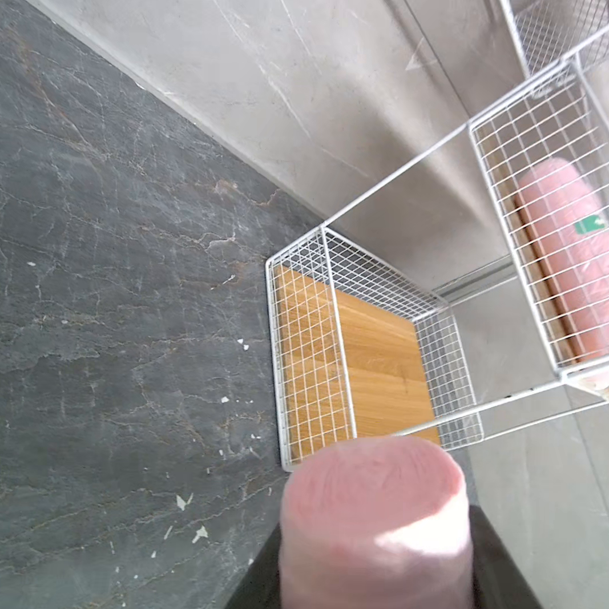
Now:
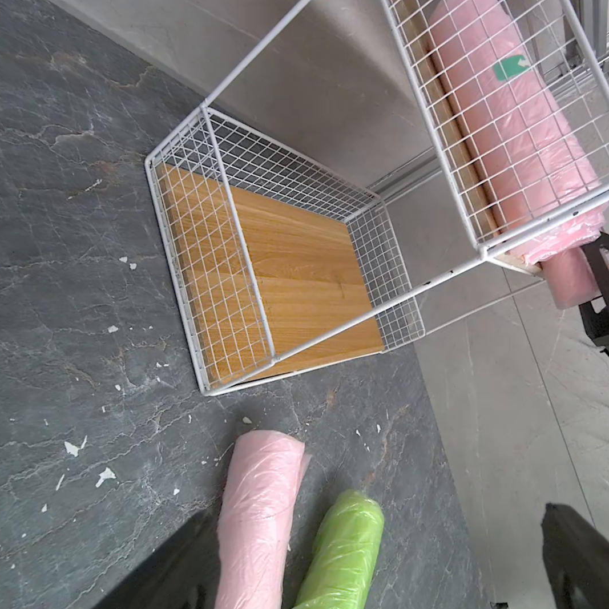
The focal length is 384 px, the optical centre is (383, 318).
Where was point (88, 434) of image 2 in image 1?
[194, 491]
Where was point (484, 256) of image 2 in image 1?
[563, 379]
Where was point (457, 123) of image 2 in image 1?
[540, 264]
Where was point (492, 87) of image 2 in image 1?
[572, 239]
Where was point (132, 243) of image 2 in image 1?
[248, 328]
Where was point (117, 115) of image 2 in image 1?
[251, 225]
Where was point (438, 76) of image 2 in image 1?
[525, 227]
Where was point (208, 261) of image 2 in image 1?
[306, 349]
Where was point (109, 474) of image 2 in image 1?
[203, 532]
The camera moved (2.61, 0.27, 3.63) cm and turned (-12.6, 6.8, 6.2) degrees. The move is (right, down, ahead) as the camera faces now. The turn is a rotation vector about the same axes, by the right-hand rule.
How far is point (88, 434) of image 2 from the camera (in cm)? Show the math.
Same point in image 1: (194, 491)
Lens distortion: small, but non-square pixels can throw off triangulation
Depth by eye: about 23.2 cm
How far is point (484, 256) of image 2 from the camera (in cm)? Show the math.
Same point in image 1: (563, 379)
Lens distortion: small
Without the rotation = (563, 379) rotated by (12.6, -6.8, -6.2) degrees = (510, 277)
Shift in x = 510 - 484 = 26 px
Pixels from centre = 510 - 383 = 127 px
Depth = (focal length * move right - pixels from centre * move ahead) / shift = (384 * 2.61 - 127 * 3.63) / 26 = (1002.24 - 461.01) / 26 = 541.23 / 26 = 20.8 cm
